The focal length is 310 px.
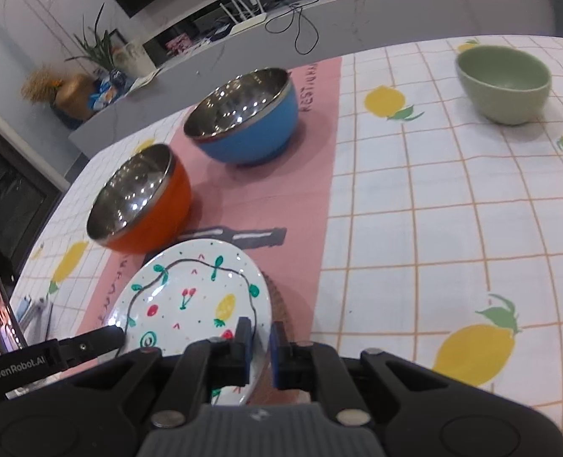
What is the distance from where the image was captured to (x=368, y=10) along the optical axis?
1.107m

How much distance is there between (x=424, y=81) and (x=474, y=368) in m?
0.317

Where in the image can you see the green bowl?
(504, 83)

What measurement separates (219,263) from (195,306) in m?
0.031

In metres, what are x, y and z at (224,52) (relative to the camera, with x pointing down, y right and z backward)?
(-0.891, -0.269, -1.390)

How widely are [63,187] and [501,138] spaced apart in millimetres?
2770

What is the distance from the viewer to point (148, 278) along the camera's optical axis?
210mm

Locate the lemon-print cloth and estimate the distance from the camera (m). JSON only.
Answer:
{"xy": [454, 221], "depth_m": 0.207}

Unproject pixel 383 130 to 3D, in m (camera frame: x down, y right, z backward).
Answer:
(-0.100, 0.104, -0.297)

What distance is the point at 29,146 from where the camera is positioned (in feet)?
6.033

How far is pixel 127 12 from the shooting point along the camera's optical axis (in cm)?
132.6

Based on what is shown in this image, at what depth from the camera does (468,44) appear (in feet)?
1.116

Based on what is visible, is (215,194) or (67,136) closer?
(215,194)

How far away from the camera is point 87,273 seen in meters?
0.386

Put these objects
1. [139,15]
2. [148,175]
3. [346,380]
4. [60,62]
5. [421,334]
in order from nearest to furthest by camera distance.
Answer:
[346,380] → [421,334] → [148,175] → [139,15] → [60,62]

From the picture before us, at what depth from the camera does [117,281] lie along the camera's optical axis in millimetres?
338

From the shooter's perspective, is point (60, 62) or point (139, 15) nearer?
point (139, 15)

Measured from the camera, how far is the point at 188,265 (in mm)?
204

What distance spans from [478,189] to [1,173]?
2.986m
